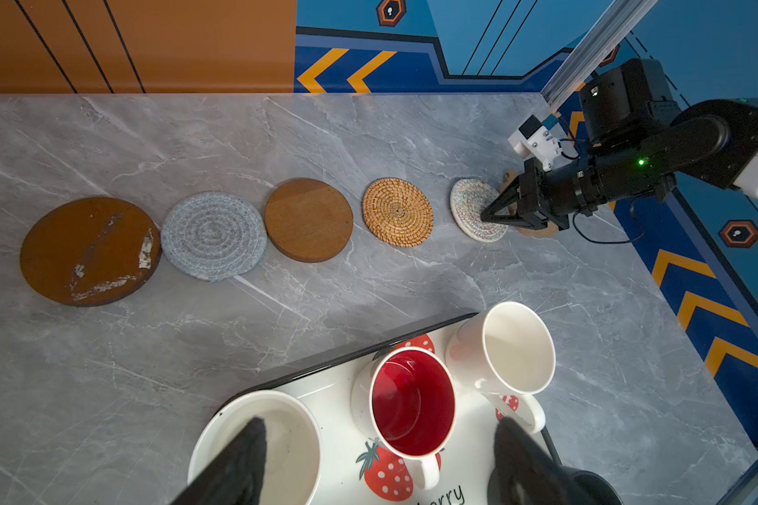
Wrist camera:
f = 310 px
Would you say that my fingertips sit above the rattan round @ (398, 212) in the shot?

no

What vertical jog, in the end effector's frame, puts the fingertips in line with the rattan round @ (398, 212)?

48 millimeters down

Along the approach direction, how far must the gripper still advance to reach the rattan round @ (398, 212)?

359 millimeters

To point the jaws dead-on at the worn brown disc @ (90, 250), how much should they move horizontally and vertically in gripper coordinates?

286 millimeters left, 38 millimeters down

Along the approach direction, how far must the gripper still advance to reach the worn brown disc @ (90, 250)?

217 millimeters

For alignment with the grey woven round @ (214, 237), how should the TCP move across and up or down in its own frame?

186 millimeters left, 44 millimeters down

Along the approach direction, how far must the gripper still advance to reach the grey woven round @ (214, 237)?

264 millimeters

